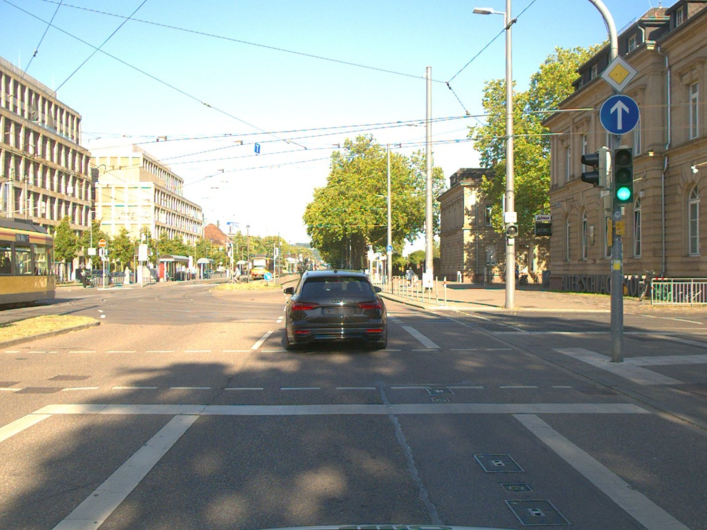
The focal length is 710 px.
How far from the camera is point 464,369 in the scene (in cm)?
1053

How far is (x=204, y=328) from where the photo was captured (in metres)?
17.7

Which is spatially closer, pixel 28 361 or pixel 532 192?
pixel 28 361

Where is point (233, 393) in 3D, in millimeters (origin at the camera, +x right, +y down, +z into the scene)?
(-1440, 1481, 8625)

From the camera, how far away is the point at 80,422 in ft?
22.9

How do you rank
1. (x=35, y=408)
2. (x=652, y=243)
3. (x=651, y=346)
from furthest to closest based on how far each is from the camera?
1. (x=652, y=243)
2. (x=651, y=346)
3. (x=35, y=408)

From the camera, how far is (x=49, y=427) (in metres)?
6.79

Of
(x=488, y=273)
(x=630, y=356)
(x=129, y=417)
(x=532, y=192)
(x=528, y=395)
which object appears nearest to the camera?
(x=129, y=417)

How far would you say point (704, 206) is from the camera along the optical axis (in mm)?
27020

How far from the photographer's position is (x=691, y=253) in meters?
28.6

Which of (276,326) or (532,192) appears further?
(532,192)

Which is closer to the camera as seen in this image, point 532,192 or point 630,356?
point 630,356

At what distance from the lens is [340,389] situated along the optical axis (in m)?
8.84

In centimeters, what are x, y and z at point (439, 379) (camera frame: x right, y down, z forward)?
(116, 148, 966)

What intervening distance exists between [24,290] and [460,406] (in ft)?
82.5

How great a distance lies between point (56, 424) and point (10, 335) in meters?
8.72

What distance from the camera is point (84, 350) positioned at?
13166 mm

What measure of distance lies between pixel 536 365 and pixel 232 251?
164ft

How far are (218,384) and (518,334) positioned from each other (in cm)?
813

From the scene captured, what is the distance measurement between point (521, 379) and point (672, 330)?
302 inches

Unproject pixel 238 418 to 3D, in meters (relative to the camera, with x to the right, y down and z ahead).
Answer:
(-1.18, 1.49, 7.32)

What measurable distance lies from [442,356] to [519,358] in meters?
1.27

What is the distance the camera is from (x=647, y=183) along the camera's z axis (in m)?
30.7
